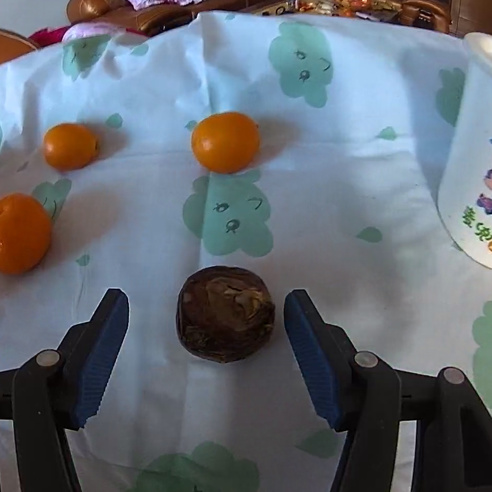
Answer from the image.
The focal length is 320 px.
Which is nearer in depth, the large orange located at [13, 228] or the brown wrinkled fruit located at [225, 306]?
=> The brown wrinkled fruit is nearer the lens.
